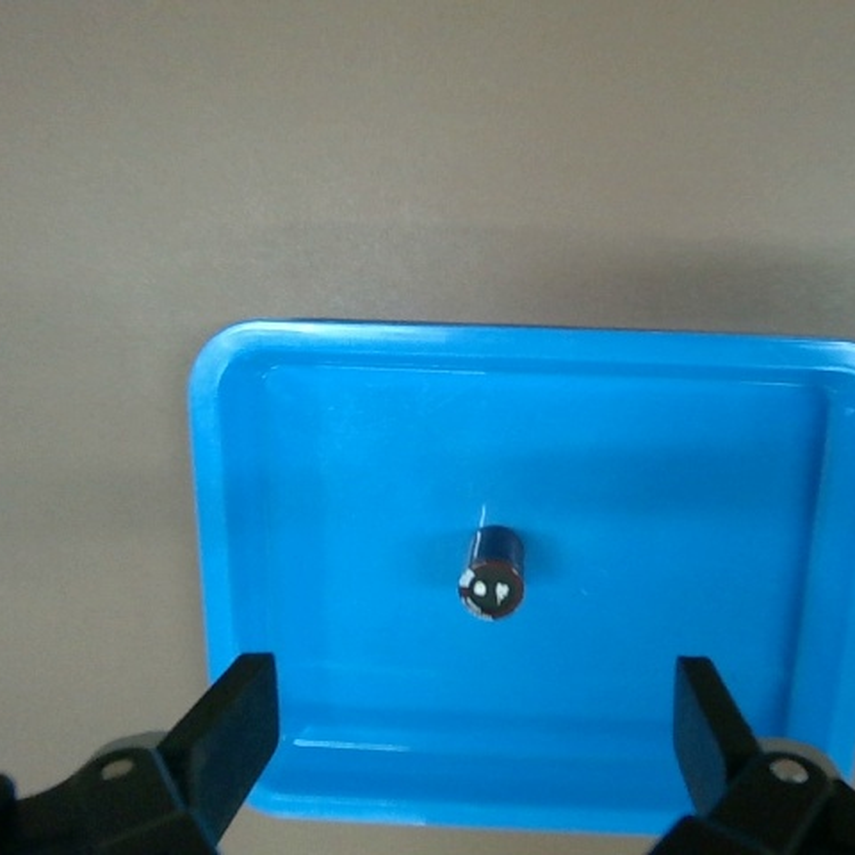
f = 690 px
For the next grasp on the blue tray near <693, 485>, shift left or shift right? Right, no doubt.
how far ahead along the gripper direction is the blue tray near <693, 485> Estimated 8 in.
